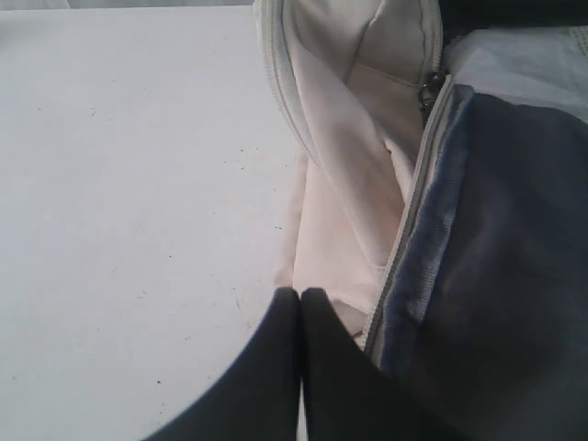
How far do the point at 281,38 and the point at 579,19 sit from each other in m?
0.275

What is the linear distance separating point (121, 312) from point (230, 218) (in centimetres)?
9.7

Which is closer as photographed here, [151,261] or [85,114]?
[151,261]

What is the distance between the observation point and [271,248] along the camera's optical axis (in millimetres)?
306

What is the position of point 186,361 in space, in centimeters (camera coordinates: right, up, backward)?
(-5.7, -8.8, -24.8)

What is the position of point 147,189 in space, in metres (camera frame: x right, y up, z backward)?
(-0.115, 0.008, -0.361)

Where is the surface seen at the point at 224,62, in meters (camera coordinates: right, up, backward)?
(-0.079, 0.160, -0.529)

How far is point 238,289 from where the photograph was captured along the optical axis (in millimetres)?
281

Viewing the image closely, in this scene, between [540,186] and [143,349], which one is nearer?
[540,186]

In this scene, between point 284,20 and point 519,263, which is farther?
point 284,20

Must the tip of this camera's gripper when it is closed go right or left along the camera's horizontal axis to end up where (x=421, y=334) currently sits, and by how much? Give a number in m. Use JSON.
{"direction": "right", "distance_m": 0.038}

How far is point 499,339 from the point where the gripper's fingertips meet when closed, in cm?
6.2

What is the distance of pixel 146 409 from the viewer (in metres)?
0.229

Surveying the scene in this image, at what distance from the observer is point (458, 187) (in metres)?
0.157

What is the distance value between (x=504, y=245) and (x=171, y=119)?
36.1cm

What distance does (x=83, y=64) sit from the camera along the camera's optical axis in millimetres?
541

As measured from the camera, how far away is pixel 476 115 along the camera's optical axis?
0.187 m

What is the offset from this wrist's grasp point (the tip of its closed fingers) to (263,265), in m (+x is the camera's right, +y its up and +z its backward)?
(-0.021, -0.011, -0.175)

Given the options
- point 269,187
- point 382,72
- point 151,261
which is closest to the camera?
point 382,72

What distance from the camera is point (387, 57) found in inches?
8.54

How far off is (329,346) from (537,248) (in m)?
0.090

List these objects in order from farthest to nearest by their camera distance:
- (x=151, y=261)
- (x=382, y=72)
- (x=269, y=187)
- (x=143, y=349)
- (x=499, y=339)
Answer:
(x=269, y=187) → (x=151, y=261) → (x=143, y=349) → (x=382, y=72) → (x=499, y=339)

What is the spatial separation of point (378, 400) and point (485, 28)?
38.8 centimetres

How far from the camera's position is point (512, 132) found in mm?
184

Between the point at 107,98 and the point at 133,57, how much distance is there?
0.098 metres

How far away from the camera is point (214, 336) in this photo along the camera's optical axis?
25.8cm

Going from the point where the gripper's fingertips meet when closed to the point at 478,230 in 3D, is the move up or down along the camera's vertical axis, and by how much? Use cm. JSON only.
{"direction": "up", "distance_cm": 2.2}
